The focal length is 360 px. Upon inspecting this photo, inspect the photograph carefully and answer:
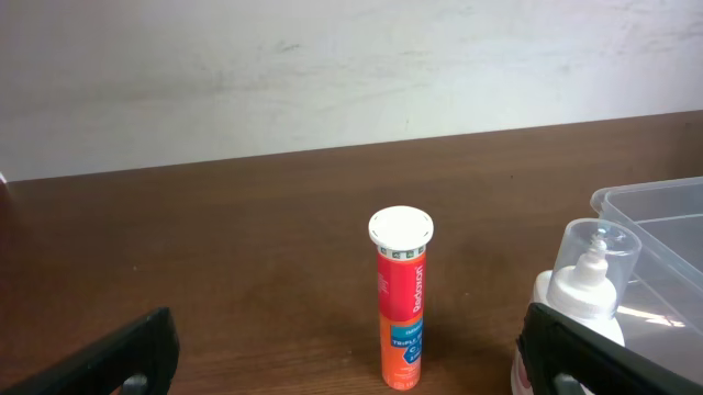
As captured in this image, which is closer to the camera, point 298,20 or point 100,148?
point 298,20

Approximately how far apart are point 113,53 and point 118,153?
0.545ft

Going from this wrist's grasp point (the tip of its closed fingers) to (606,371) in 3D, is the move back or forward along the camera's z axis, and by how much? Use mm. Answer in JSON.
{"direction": "back", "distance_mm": 31}

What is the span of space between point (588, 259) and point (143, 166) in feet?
2.170

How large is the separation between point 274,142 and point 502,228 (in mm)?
397

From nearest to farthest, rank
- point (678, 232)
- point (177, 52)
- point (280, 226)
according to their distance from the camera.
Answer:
point (678, 232)
point (280, 226)
point (177, 52)

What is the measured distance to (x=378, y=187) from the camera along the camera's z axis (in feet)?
1.638

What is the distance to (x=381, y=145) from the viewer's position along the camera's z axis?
24.49 inches

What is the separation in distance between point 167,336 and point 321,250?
30.2cm

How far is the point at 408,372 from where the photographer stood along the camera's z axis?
0.786ft

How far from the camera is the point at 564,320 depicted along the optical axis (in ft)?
0.262

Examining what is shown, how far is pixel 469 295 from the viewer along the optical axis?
321 mm

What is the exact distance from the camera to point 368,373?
10.42 inches

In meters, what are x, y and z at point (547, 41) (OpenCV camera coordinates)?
(0.311, -0.252, 0.566)

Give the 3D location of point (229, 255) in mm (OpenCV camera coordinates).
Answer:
(-139, 64, 399)

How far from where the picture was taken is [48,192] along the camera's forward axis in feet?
1.877

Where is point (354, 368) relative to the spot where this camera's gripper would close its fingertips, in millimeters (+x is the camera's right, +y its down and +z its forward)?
(2, 95, 175)

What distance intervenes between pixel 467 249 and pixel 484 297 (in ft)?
0.219

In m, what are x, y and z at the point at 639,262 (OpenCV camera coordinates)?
(0.200, 0.045, 0.246)

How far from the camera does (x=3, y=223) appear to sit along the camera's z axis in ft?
1.645

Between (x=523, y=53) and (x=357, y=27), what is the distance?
272 mm

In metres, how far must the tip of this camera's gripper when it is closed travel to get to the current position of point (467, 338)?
0.223

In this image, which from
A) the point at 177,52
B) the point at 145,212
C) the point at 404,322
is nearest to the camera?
the point at 404,322

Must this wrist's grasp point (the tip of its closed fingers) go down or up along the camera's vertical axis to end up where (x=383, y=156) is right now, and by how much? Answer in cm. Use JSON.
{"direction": "up", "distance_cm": 10.2}

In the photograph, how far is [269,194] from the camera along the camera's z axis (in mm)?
506

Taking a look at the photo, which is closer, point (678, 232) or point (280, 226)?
point (678, 232)

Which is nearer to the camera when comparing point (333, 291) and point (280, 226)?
point (333, 291)
